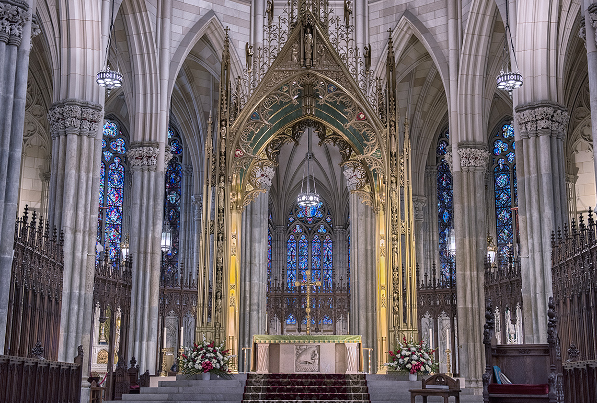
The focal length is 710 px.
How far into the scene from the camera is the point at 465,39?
22.3m

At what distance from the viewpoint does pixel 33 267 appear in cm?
1450

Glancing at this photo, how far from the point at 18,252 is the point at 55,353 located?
11.0 feet

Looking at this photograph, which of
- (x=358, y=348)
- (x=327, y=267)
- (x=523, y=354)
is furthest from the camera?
(x=327, y=267)

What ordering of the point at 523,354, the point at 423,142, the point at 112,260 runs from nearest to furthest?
the point at 523,354, the point at 112,260, the point at 423,142

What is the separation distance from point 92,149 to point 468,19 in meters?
12.1

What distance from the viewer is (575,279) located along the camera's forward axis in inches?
596

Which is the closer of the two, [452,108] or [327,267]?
[452,108]

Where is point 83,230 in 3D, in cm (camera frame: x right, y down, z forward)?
(-520, 70, 1733)

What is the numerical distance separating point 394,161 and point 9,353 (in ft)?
31.0

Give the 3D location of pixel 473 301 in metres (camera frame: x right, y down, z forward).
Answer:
(5.24, 2.97, 21.15)

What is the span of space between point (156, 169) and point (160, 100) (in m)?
2.23

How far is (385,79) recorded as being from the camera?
24880mm

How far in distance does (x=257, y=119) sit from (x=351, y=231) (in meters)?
8.78

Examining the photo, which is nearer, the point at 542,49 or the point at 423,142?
the point at 542,49

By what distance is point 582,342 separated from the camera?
590 inches

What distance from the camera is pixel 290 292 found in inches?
1210

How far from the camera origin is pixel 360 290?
24.3 metres

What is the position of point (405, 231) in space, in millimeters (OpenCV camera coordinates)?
(2546, 712, 16817)

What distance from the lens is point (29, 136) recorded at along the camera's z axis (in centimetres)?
2871

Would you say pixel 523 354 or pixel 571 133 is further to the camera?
pixel 571 133

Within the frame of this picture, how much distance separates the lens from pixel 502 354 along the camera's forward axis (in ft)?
33.1

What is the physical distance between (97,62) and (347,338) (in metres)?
9.34
